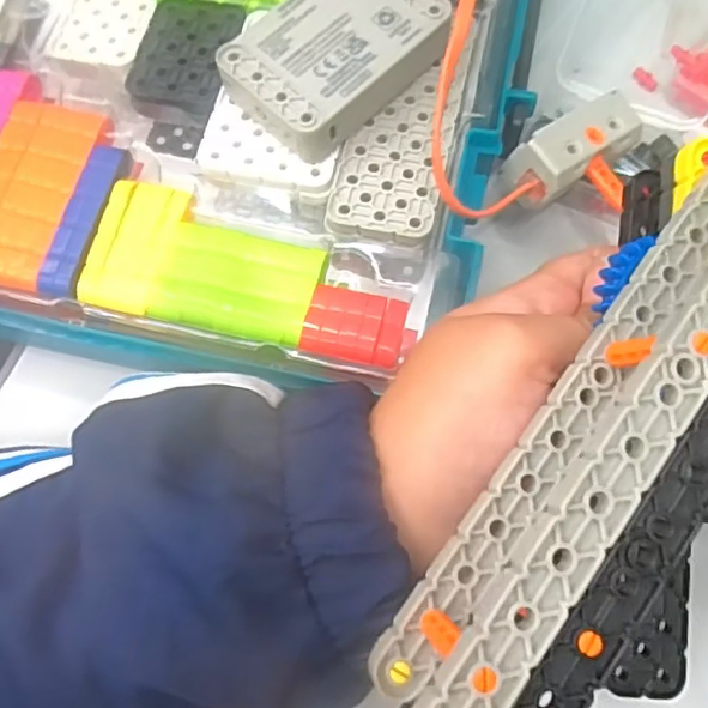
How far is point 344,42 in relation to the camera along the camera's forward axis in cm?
24.0

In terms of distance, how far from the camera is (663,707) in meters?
0.218

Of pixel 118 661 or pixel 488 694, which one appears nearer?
pixel 488 694

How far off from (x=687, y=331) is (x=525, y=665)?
70mm

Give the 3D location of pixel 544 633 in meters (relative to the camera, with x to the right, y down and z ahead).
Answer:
(0.034, 0.050, 0.126)

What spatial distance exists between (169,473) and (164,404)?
24 mm

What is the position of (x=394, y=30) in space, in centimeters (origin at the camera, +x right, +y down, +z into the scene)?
(1.4, -11.5, 24.1)

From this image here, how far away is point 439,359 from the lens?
178 mm

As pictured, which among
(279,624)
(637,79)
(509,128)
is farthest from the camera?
(637,79)

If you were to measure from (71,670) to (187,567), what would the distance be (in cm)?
4.3

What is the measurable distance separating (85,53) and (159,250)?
0.319 feet

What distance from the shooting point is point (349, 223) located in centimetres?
23.8

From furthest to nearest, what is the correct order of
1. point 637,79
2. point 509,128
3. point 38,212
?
point 637,79 → point 509,128 → point 38,212

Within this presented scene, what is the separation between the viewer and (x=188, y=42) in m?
0.268

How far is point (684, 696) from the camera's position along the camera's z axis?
220 mm

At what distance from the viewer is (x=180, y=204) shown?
242 millimetres

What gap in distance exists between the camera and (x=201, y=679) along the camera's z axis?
0.169 meters

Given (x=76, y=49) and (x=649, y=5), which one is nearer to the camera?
(x=76, y=49)

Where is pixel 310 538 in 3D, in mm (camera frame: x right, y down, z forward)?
(-11, 45, 169)

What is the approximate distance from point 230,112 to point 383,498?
0.530ft

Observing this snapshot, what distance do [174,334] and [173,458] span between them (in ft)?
0.213

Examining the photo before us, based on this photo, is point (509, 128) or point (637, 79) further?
point (637, 79)

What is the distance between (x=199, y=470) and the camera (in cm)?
17.4
